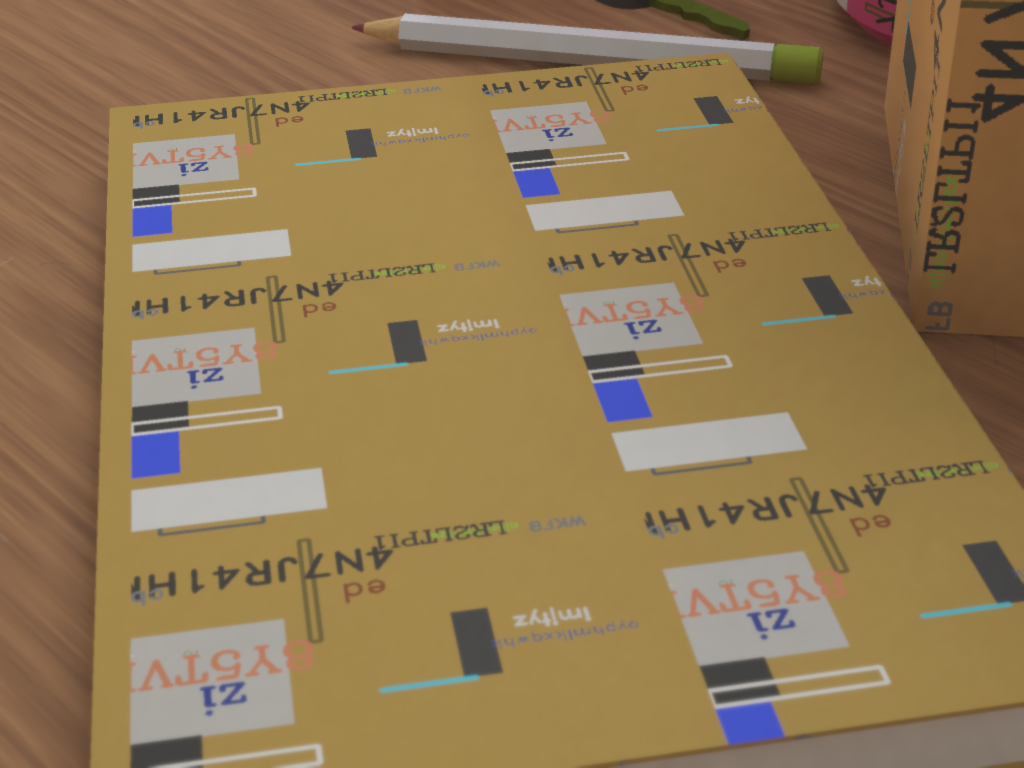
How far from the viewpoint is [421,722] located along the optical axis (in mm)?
226

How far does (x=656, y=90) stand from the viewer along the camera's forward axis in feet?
1.24

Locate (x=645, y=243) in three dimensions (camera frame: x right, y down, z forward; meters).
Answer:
(0.025, -0.026, 0.325)

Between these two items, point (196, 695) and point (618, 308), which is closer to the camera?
point (196, 695)

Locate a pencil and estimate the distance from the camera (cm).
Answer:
(589,45), 41.9 cm

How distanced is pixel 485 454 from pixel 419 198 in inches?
3.32

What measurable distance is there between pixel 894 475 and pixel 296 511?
9.2cm

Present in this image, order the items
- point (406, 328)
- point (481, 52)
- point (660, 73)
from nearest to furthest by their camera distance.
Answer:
point (406, 328) < point (660, 73) < point (481, 52)

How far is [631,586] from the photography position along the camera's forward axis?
0.809ft

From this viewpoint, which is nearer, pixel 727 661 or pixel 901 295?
pixel 727 661

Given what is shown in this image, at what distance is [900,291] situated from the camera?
0.34m

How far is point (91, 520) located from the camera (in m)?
0.28

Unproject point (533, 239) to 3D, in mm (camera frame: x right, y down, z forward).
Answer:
(4, -27, 327)

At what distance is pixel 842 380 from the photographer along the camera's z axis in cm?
28.8

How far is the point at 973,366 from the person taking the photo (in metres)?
0.32

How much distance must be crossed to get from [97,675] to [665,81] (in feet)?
0.67

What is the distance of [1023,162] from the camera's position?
30.3 centimetres

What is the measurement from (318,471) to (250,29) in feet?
0.68
